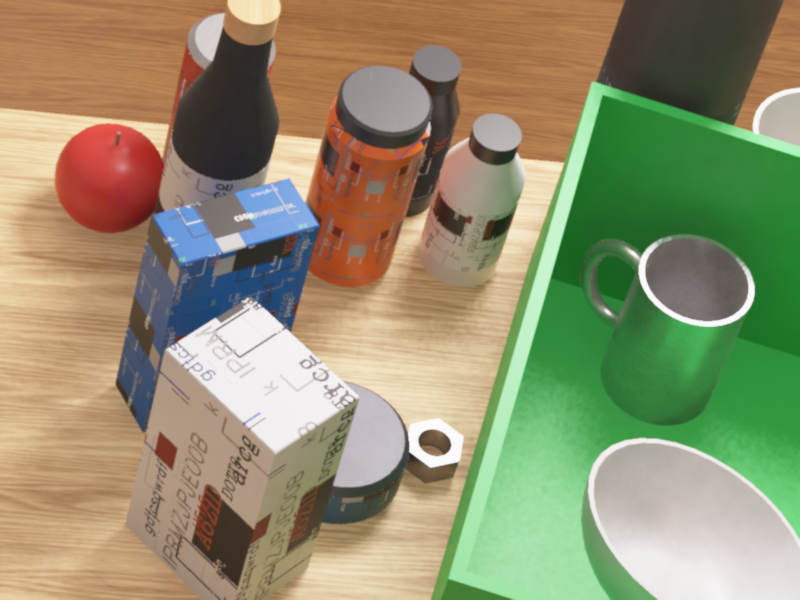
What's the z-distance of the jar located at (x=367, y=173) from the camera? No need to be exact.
2.0 m.
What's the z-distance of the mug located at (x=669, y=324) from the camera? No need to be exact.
2.0 m.
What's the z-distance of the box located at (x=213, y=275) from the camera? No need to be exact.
1.9 m.
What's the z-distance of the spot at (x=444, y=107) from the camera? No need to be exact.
2.1 m.
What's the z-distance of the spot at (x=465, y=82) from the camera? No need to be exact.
3.2 m.
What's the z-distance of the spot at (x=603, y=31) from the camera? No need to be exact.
3.3 m.
